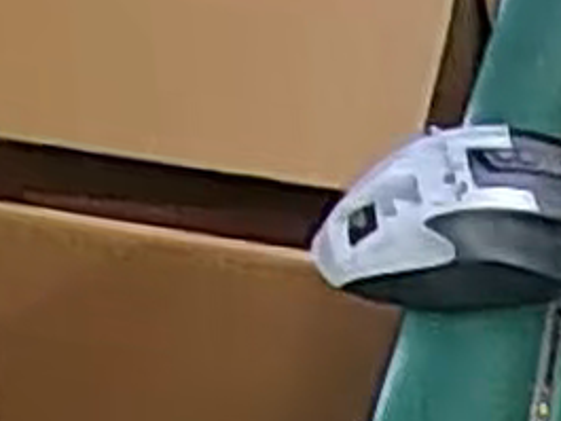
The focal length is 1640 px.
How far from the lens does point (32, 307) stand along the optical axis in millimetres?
902

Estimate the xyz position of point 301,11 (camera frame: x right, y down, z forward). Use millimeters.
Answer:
(14, -128, 1061)

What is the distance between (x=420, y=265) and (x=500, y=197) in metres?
0.04

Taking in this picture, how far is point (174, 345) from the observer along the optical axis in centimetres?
88.9

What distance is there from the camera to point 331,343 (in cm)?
85.1

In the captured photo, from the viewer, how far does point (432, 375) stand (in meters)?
0.55

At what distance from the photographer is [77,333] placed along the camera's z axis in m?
0.91

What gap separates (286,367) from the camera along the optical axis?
2.865 ft

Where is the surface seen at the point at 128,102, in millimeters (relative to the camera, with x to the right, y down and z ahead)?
(-99, -71, 1100)

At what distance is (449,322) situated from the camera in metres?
0.57

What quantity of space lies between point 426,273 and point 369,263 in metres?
0.02

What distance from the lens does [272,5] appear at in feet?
3.48

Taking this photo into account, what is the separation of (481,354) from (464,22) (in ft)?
1.73

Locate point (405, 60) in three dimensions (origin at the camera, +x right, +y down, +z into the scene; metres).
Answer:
(0.080, -0.096, 1.049)

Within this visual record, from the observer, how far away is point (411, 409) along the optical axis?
0.54 meters

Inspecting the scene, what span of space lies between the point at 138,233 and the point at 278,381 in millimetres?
110

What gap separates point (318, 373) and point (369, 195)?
0.952 ft
